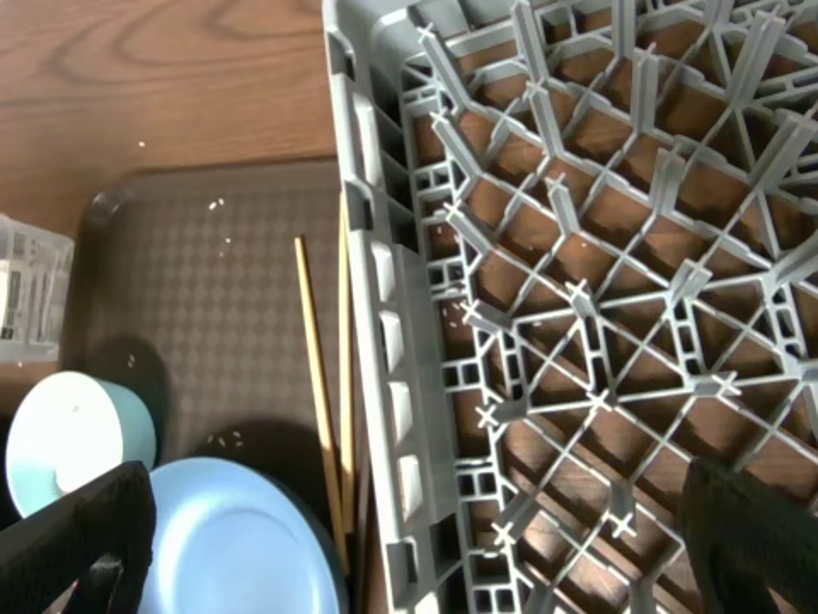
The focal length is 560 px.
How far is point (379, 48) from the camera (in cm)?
36.5
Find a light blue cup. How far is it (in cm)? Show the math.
Position in the image: (82, 425)
Edges: (6, 458), (144, 405)
Size in pixels = √((144 − 6)² + (458 − 405)²) = 148 px
True size ≈ 11.8 cm
Depth = focal length × true size / size in pixels = 560 × 11.8 / 148 = 44.6 cm
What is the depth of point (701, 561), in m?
0.083
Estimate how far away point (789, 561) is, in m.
0.063
